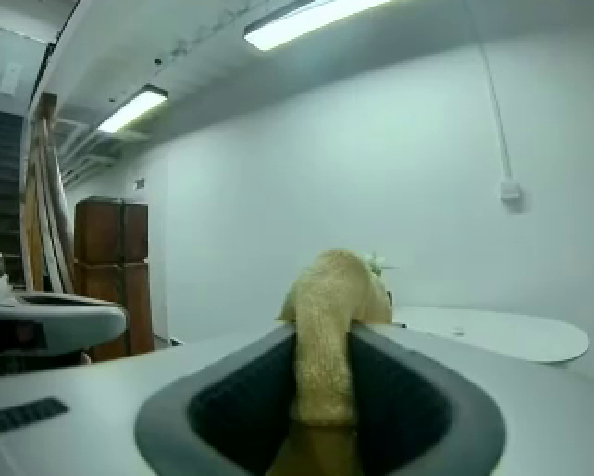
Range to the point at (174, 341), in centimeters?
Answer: 303.1
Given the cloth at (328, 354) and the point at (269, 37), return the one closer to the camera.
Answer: cloth at (328, 354)
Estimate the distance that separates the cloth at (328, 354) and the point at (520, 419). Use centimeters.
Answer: 6.0
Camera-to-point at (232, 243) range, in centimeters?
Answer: 236.7
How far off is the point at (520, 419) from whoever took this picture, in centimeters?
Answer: 4.6
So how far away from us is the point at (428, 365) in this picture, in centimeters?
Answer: 7.5
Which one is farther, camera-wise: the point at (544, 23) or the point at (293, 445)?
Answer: point at (544, 23)
